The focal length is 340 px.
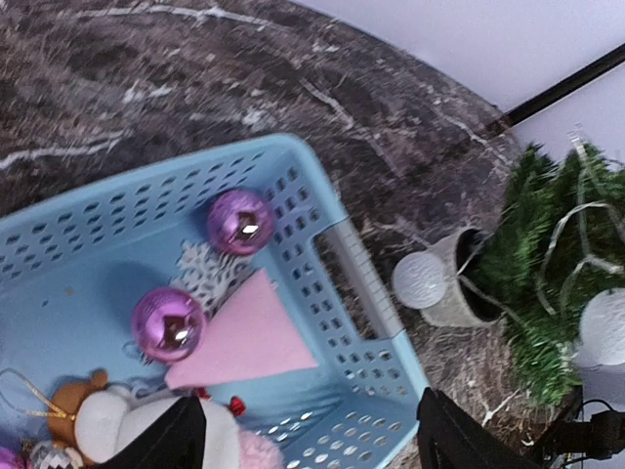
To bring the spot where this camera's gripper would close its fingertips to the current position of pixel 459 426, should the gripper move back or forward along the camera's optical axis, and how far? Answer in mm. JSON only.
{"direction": "back", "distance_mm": 24}

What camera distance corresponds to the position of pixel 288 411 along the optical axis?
0.227 meters

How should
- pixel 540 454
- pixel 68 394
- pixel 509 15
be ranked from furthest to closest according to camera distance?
pixel 509 15, pixel 540 454, pixel 68 394

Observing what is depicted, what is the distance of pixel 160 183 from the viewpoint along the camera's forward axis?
16.6cm

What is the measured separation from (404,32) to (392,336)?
1.811 ft

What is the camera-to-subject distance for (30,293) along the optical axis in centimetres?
16.3

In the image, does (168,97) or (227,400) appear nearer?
(227,400)

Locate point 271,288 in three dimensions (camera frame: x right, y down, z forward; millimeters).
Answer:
(-24, 39, 246)

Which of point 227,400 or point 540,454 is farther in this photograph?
point 540,454

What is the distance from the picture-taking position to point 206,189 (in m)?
0.210

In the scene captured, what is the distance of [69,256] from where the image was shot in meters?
0.177

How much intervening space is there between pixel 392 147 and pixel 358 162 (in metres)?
0.071

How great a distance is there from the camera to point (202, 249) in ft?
0.772

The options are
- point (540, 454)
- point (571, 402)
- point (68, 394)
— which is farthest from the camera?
point (571, 402)

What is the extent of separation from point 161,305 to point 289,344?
0.101 meters

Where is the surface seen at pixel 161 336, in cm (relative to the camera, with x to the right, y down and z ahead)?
(-8.1, 5.7, 17.3)

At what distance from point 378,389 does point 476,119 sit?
573 millimetres

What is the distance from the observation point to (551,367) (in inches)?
7.80

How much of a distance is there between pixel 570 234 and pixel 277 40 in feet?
1.188

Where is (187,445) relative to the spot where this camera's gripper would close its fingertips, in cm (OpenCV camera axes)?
(-3.7, 0.8, -1.1)

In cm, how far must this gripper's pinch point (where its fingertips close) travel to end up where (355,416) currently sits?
15.9

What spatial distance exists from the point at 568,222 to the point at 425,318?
0.188 m

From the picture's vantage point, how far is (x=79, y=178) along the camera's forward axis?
0.674ft

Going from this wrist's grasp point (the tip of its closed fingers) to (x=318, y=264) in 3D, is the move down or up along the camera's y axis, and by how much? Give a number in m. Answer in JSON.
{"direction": "up", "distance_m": 0.035}

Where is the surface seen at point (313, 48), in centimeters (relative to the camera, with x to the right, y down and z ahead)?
(1.3, -24.0, 38.4)

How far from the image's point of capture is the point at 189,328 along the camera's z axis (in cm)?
18.3

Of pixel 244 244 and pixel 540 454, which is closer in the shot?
pixel 244 244
